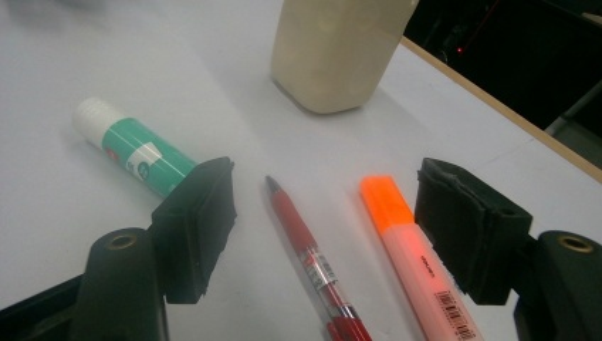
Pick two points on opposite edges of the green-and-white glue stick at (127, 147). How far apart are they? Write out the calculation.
True size ~ 2.4 cm
Edges: (117, 161), (145, 125)
Apparent size = sqrt((145 - 117)**2 + (161 - 125)**2) = 46 px
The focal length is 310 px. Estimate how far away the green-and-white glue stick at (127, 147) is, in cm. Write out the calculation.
Distance from the camera = focal length * true size / apparent size = 310 * 2.4 / 46 = 16.2 cm
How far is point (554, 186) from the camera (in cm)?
29.7
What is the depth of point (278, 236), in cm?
17.3
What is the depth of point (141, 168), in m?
0.159
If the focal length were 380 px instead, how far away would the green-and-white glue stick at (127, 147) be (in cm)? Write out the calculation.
Distance from the camera = focal length * true size / apparent size = 380 * 2.4 / 46 = 19.8 cm
